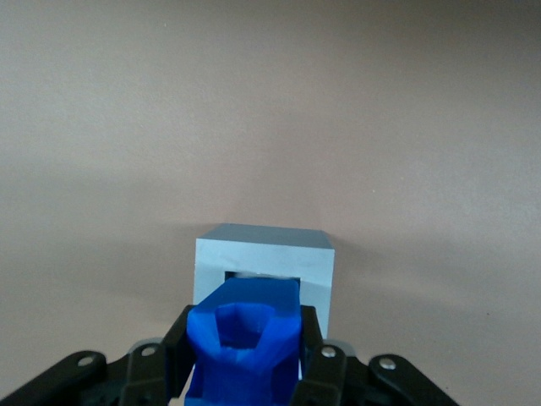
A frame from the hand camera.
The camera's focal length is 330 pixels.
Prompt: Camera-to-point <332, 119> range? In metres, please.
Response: 0.282

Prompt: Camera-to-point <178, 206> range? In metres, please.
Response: 0.292

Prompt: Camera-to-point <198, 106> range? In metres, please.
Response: 0.285

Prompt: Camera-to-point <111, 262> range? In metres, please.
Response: 0.298

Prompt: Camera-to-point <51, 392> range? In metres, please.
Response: 0.085

